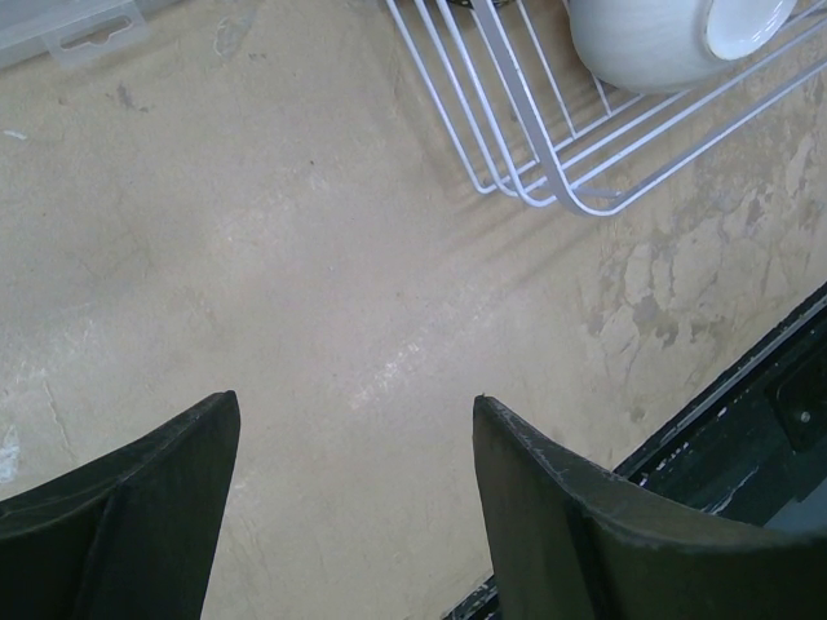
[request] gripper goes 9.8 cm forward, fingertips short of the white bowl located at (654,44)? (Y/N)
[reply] Y
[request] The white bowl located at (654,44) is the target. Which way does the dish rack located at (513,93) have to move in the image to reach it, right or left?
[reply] right
